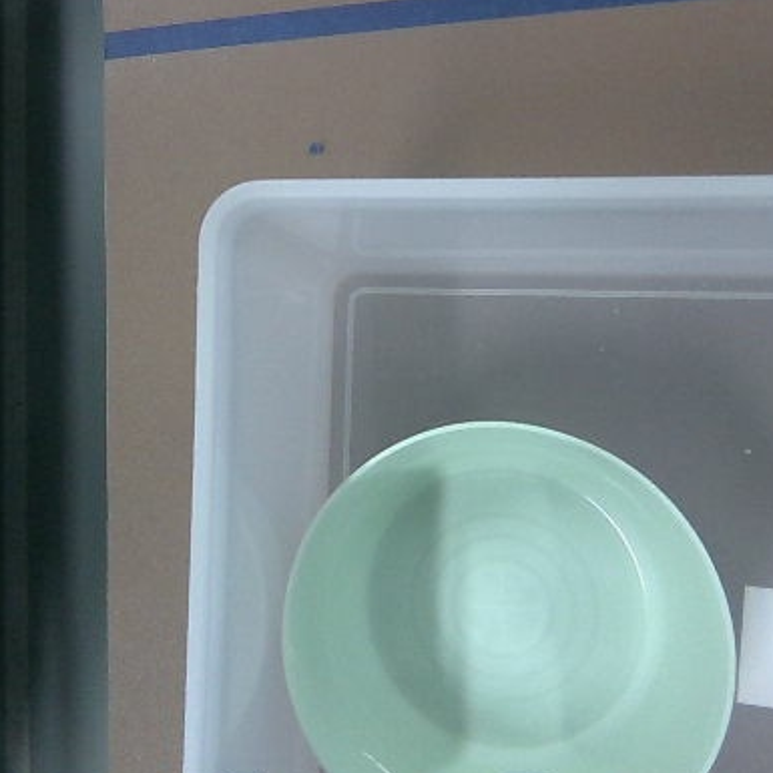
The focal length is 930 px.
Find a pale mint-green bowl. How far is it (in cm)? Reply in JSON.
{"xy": [506, 609], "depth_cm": 29.7}
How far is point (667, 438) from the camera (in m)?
0.289
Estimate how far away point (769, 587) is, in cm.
28.0
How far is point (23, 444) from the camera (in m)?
1.249
